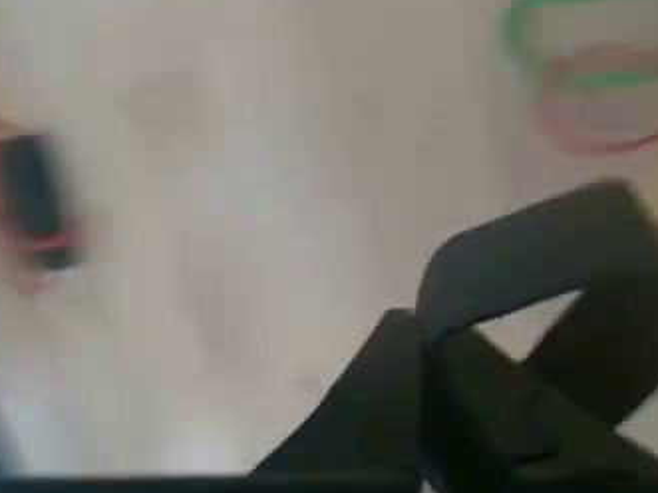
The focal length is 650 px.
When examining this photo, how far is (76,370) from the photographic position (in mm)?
329

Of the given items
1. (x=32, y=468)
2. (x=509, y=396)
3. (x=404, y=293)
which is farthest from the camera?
(x=32, y=468)

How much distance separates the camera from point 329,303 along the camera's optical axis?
234mm

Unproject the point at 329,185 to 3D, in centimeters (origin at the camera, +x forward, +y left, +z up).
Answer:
(21.8, 0.0, 2.0)

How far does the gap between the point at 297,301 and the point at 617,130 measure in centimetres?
12.6

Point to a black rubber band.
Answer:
(561,289)

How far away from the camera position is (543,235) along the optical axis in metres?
0.090

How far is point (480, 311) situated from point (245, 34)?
0.156 m

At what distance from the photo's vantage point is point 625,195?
0.288 feet

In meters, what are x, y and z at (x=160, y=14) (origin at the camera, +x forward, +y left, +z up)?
(0.229, 0.060, 0.082)

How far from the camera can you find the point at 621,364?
0.092 m

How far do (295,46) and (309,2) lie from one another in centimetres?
1.4

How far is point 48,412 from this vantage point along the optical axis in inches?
14.03

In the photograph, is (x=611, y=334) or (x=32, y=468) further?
(x=32, y=468)

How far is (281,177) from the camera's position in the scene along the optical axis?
0.743 feet

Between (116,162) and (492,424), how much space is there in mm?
229

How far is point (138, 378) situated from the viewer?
306 mm

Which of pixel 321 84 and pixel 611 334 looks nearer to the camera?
pixel 611 334
